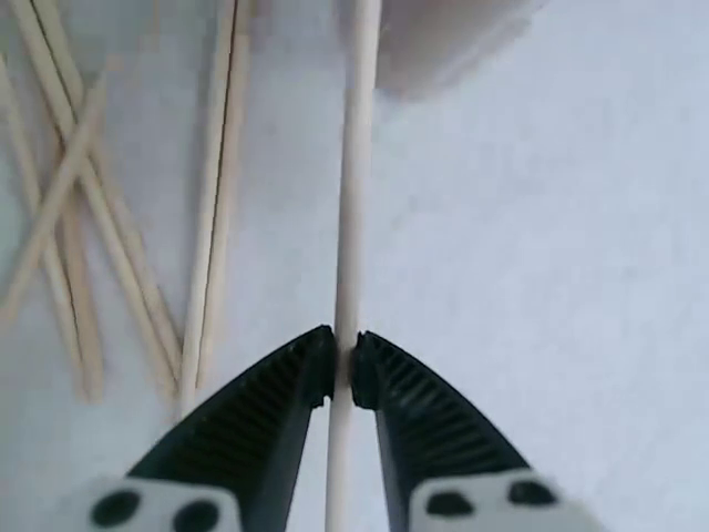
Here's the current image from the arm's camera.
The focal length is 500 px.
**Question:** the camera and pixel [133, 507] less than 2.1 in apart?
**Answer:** no

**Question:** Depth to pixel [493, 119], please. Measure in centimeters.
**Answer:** 21.0 cm.

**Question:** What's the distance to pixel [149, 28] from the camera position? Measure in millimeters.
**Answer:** Depth: 177 mm.

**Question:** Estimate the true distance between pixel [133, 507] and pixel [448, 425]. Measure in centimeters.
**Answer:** 5.4 cm or so.

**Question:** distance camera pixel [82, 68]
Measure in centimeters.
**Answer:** It's about 17.3 cm away.

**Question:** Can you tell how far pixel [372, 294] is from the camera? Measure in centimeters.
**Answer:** Roughly 20.3 cm from the viewpoint.

